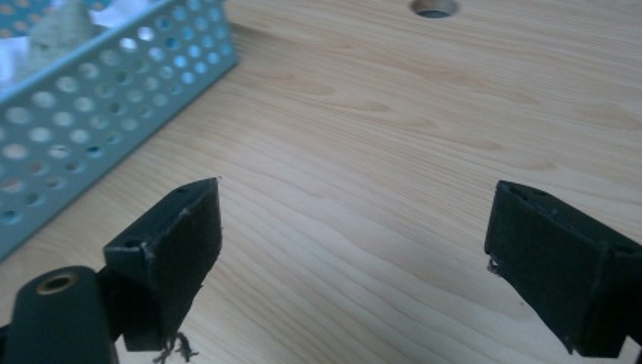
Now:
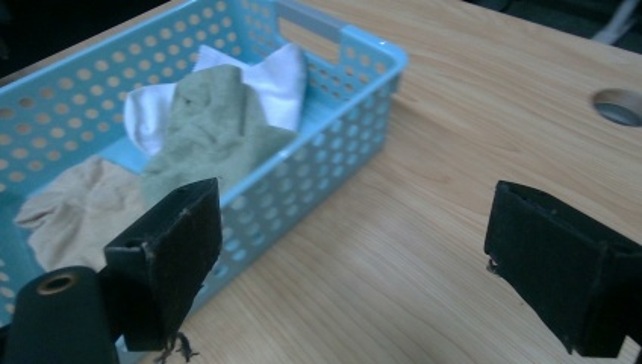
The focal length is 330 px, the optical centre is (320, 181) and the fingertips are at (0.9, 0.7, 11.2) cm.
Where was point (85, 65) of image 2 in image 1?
out of view
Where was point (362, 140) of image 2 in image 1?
[205, 47]
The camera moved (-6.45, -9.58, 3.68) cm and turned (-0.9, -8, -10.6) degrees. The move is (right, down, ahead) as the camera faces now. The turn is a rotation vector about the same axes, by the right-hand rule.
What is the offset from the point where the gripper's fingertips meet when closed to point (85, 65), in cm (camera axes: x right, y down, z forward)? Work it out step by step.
In image 1: out of view, so can't triangulate
Estimated depth: about 26.3 cm
Right of the camera: about -18.9 cm
Down from the camera: about -9.3 cm
Offset = (right, down, depth) - fingertips = (-18.9, -9.3, 26.3) - (0.9, 0.7, 11.2) = (-19.8, -10.0, 15.1) cm
Would closing now pinch that exact spot? no
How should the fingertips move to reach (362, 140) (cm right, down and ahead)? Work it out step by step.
In image 1: (205, 47)
Lens distortion: small
With the camera's turn undone = (205, 47) rotated by (0.9, 8, 10.6) degrees = (280, 31)
Shift in y = 31 - 140 = -109 px
Pixels from centre = 31 - 181 = -150 px
Depth = (focal length * move down - pixels from centre * move ahead) / shift = (330 * (-9.58) - (-150) * 3.68) / (-109) = (-3161.4 - (-552)) / (-109) = -2609.4 / (-109) = 23.9 cm
Right of the camera = (x - centre x) * depth / focal length = (362 - 320) * 23.9 / 330 = 3.0 cm
Down from the camera = (y - centre y) * depth / focal length = (140 - 181) * 23.9 / 330 = -3.0 cm
Offset = (right, down, depth) - fingertips = (3.0, -3.0, 23.9) - (0.9, 0.7, 11.2) = (2.1, -3.7, 12.7) cm
Would closing now pinch that exact spot? no
